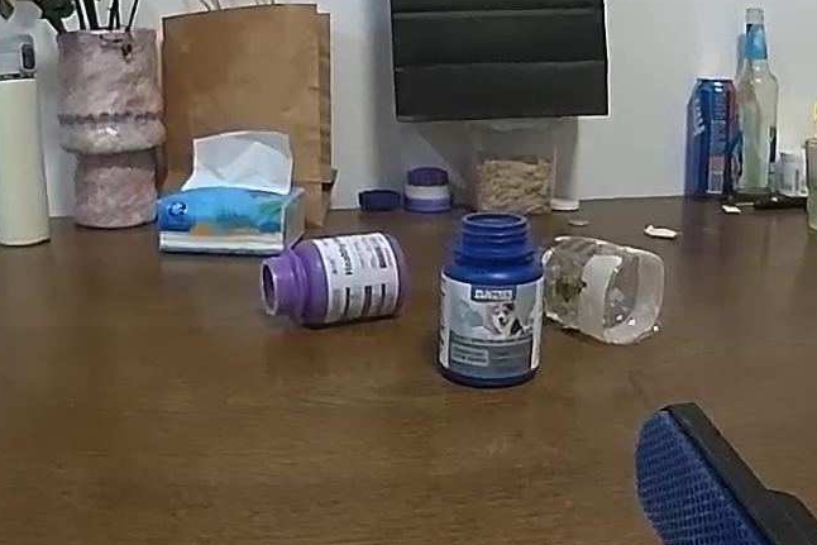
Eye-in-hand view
> is the purple bottle too wide for a gripper opening of 10 centimeters? Reply YES or NO.
NO
> From the camera's point of view, does the dark blue jar need to move closer or farther to get to the tissue box at 215,216?
farther
> For the purple bottle, the stationary target, which direction must the dark blue jar be moved horizontally in the image?
left
> Is the dark blue jar narrow enough to be grasped by fingers that can open only to 8 centimeters? Reply YES or NO.
YES
> Which way across the photo must the tissue box at 215,216 be dragged so that it reaches the dark blue jar? Answer right or left.
right
> To get the tissue box at 215,216 to the dark blue jar, which way does it have to go in the frame: down or up?
down
